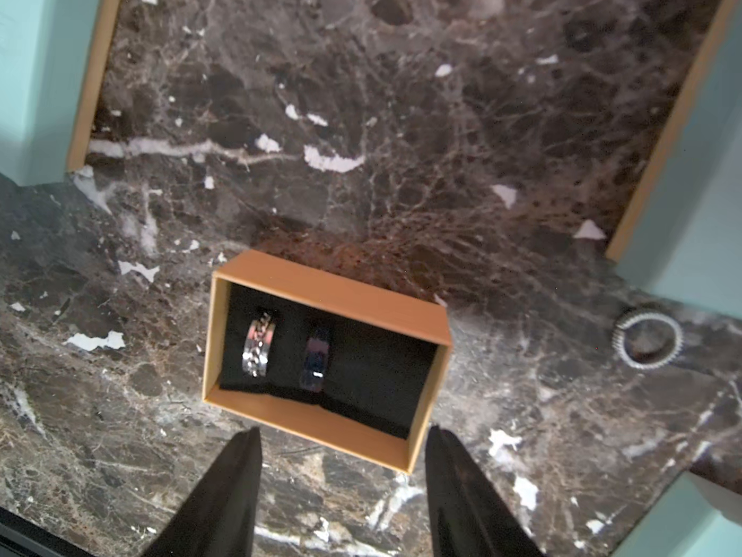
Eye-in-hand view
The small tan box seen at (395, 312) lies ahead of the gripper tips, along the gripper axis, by 31 millimetres.
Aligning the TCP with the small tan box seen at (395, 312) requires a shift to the right.
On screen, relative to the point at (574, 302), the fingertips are lower.
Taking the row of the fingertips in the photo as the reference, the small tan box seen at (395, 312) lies above it.
